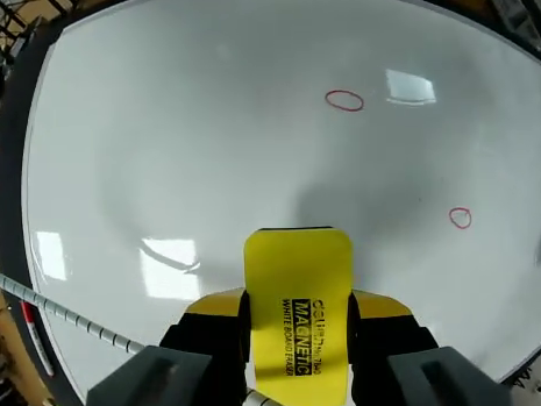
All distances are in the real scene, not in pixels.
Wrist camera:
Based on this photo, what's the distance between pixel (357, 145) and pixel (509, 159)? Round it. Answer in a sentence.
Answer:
In the real scene, pixel (357, 145) and pixel (509, 159) are separated by 21cm, point to point.
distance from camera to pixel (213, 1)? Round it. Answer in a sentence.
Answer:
From the lens, pixel (213, 1) is about 18cm away.
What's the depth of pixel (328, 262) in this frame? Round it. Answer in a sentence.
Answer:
From the lens, pixel (328, 262) is about 10cm away.
